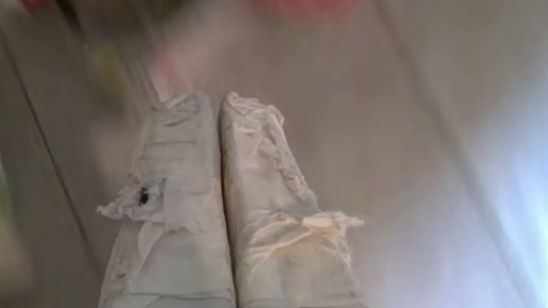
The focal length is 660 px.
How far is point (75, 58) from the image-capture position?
70.0 centimetres

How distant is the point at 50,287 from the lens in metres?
0.651

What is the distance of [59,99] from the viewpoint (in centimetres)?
68.9

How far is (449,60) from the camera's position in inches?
30.53

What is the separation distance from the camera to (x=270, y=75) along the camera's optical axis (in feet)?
2.415

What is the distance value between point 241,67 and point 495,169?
0.960ft

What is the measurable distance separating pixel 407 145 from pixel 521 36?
0.186m

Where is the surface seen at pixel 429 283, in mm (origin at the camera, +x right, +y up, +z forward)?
(157, -135, 723)

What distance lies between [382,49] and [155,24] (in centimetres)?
26.0

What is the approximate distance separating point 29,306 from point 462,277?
449mm

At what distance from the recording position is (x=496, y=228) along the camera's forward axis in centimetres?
74.7

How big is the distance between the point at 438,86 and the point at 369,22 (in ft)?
0.337

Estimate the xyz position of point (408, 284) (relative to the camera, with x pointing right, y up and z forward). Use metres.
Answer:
(0.134, -0.136, 0.719)

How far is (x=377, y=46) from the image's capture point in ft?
2.507

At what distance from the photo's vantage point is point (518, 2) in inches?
31.66

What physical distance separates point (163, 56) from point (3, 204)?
0.231 m

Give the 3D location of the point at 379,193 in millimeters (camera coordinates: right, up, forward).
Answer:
(108, -42, 732)

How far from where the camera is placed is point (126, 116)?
69.7 centimetres
